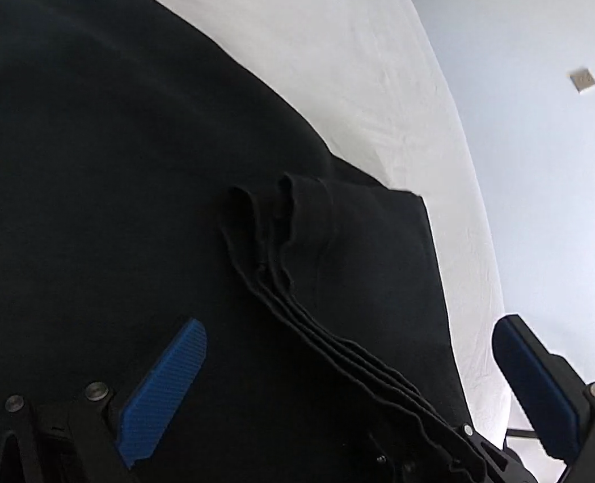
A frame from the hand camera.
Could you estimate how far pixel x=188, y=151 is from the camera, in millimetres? Depth: 141 millimeters.
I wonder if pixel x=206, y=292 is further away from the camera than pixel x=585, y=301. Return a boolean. false
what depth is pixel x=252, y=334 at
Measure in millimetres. 142 millimeters, roughly.
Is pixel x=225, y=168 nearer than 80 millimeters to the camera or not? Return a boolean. false
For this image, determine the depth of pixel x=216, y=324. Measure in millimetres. Roughly 133 millimeters.
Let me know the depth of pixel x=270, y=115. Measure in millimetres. Close to 176 millimeters.
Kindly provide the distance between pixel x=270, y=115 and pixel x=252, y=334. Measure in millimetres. Close to 110 millimeters.
